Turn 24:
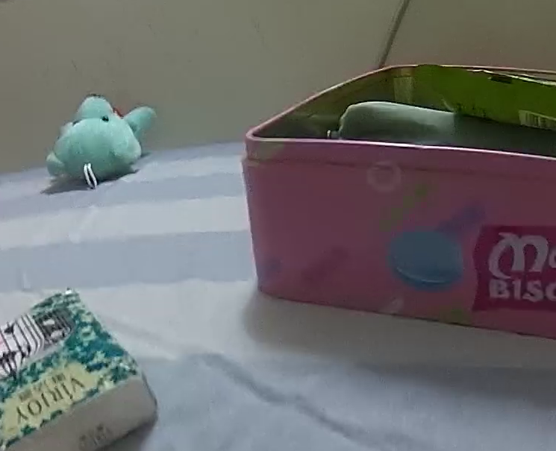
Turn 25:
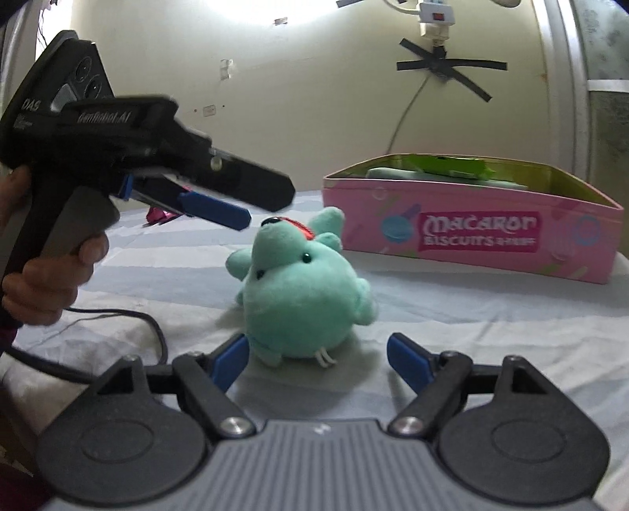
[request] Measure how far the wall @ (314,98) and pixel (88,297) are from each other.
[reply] Roughly 52.9 centimetres.
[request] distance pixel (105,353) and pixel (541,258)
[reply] Roughly 38.1 centimetres.
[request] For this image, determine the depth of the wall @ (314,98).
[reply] Roughly 52.7 centimetres.
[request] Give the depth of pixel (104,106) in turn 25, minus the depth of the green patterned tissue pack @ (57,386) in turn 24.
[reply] -9.6 centimetres.
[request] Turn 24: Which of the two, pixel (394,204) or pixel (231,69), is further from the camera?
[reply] Pixel (231,69).
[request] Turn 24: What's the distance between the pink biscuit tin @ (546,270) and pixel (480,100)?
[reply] Roughly 10.8 centimetres.
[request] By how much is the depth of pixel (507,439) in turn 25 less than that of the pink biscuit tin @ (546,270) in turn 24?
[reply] 14.8 centimetres.
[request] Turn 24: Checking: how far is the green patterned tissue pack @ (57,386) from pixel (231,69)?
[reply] Roughly 42.7 centimetres.
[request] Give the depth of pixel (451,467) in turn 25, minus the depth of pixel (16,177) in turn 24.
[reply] -53.9 centimetres.
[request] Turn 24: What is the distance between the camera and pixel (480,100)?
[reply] Roughly 26.6 centimetres.
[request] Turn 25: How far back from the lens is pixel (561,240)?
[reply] Roughly 19.7 centimetres.
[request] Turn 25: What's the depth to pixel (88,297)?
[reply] Roughly 26.8 centimetres.
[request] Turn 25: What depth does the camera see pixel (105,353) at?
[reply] Roughly 18.1 centimetres.
